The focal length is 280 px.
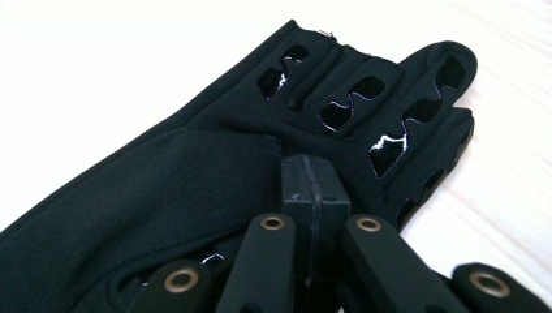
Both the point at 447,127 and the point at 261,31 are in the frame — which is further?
the point at 261,31

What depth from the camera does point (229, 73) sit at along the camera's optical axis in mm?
135

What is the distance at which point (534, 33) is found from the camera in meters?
0.15

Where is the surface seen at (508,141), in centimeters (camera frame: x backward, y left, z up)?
(-12.7, -10.6, 0.7)

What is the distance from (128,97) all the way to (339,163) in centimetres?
11.0

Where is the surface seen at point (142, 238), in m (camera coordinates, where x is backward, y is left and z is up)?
(-0.092, 0.043, -0.027)

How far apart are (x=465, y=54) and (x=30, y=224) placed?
0.19 meters

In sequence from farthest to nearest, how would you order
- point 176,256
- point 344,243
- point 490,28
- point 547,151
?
point 490,28, point 547,151, point 176,256, point 344,243

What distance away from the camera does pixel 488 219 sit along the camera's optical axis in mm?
115

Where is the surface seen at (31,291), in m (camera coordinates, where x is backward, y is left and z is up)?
(-0.084, 0.073, -0.041)

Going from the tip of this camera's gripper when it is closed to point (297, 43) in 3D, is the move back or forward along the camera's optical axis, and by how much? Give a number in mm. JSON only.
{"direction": "forward", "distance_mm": 29}

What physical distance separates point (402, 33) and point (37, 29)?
20.4cm

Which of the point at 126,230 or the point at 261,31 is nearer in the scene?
the point at 126,230

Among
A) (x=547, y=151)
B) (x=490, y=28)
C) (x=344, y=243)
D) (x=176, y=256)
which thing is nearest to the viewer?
(x=344, y=243)

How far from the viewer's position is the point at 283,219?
7.1 cm

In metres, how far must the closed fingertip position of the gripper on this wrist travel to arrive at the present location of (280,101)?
0.04

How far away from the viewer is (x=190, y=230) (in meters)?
0.09

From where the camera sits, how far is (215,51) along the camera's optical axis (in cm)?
15.2

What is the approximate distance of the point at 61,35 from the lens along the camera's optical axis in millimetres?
157

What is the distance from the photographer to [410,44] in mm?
150

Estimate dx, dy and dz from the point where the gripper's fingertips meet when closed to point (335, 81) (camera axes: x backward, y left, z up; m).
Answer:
(-0.019, -0.019, 0.041)

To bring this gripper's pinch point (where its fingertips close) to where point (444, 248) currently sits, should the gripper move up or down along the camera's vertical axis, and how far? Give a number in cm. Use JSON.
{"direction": "down", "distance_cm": 3.0}

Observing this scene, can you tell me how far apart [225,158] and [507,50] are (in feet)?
0.51

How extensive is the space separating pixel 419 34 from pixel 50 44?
20.3cm

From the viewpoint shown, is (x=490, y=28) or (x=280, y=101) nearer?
(x=280, y=101)

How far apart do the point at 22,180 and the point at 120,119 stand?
50 millimetres

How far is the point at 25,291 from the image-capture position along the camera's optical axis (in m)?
0.08
